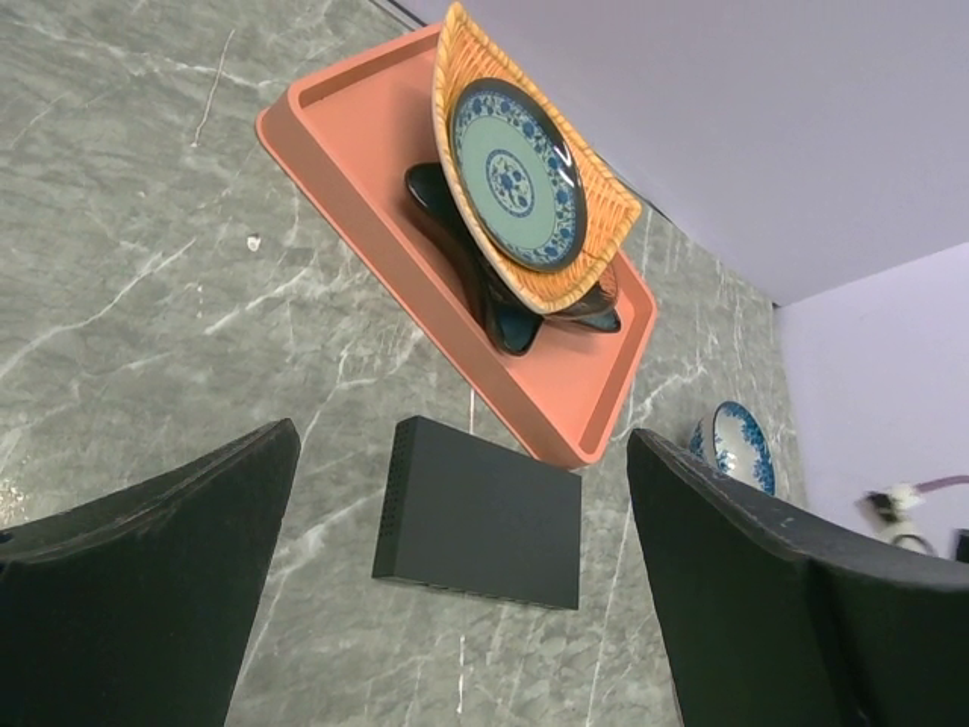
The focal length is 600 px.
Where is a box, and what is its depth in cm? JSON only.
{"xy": [482, 515], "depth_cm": 39.0}
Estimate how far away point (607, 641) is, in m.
0.469
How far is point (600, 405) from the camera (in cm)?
51.4
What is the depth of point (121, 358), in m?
0.297
